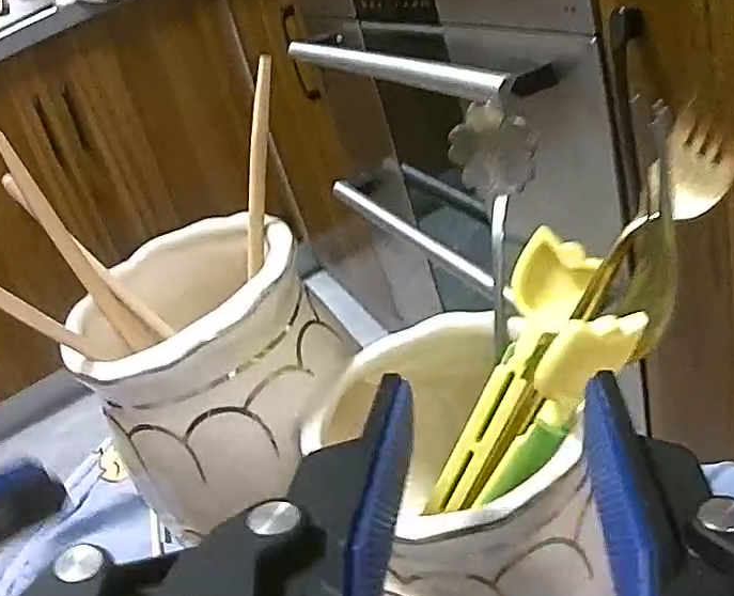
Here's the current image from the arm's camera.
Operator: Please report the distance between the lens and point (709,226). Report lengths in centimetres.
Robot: It's roughly 36.6 cm from the lens.
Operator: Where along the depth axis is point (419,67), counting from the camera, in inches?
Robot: Point (419,67) sits about 20.6 in away.
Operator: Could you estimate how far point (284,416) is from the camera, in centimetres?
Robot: 18.2 cm from the camera.
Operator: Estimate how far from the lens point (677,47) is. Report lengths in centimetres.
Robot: Close to 31.7 cm.
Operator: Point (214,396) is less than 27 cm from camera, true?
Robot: Yes
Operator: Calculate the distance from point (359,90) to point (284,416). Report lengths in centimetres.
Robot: Roughly 67.1 cm in a straight line.
